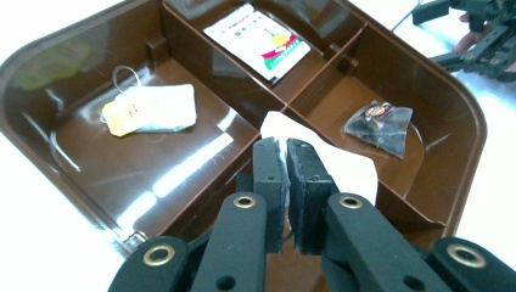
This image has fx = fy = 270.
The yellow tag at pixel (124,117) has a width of 1.0 in.
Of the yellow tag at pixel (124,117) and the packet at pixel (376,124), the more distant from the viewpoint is the packet.
